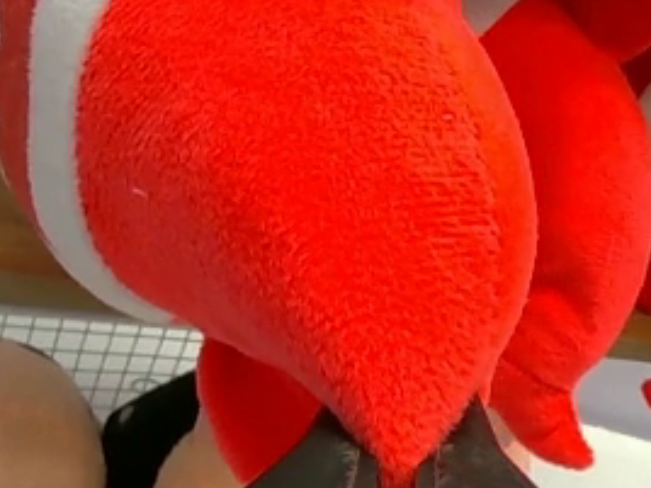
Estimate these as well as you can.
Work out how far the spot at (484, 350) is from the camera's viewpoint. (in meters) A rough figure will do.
0.11 m
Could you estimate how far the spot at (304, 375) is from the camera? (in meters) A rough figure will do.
0.11 m
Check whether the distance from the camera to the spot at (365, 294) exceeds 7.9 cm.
Yep
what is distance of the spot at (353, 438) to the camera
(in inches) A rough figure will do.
4 in
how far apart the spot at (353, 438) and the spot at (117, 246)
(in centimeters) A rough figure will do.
5 cm
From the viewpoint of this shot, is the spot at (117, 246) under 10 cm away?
Nope
